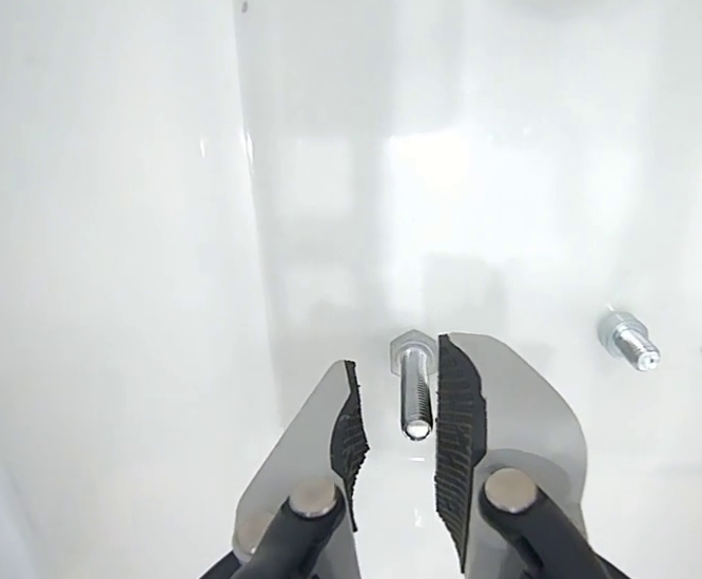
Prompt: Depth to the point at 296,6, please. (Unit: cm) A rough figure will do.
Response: It's about 13 cm away.

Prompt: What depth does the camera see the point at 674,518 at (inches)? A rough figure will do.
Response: Estimated at 6 in.

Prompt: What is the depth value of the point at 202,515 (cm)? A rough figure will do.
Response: 18 cm or so.

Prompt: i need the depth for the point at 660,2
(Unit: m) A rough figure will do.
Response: That's 0.11 m.

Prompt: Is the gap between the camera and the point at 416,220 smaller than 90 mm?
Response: Nope.

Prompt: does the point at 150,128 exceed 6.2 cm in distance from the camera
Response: Yep.

